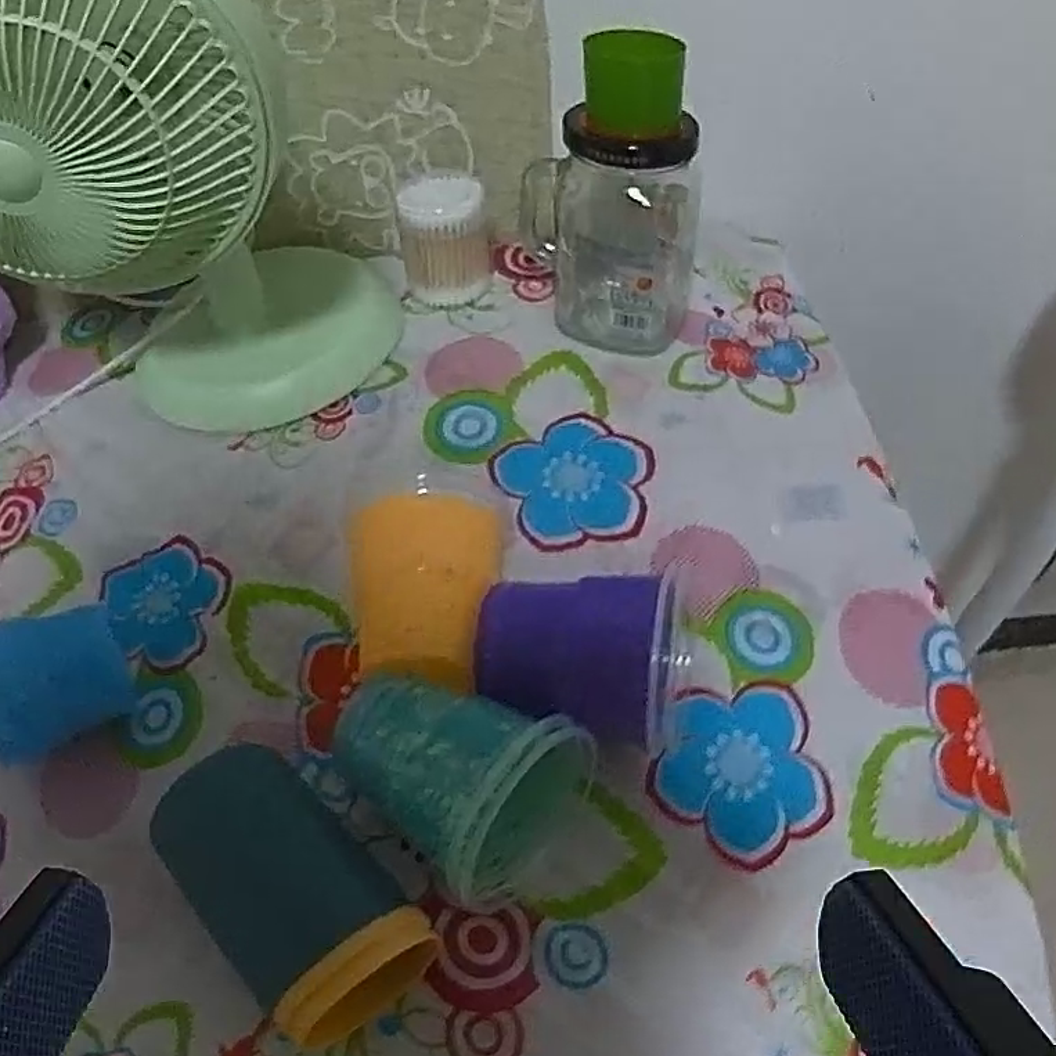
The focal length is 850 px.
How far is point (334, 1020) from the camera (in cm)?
27.7
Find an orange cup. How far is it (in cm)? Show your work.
Position in the image: (422, 580)
Opposite edges: (349, 581), (483, 598)
Apparent size = √((483 − 349)² + (598 − 581)²) = 135 px
Actual size ≈ 5.6 cm
Depth = focal length × actual size ÷ apparent size = 850 × 5.6 ÷ 135 = 35.3 cm
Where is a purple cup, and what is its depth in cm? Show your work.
Position in the image: (581, 642)
Opposite edges: (475, 649), (668, 664)
Apparent size = √((668 − 475)² + (664 − 649)²) = 194 px
Actual size ≈ 7.5 cm
Depth = focal length × actual size ÷ apparent size = 850 × 7.5 ÷ 194 = 32.9 cm
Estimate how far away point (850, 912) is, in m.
0.099
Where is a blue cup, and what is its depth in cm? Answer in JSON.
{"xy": [49, 684], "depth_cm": 33.4}
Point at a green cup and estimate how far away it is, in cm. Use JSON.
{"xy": [457, 781], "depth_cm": 28.3}
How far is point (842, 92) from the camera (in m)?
0.454
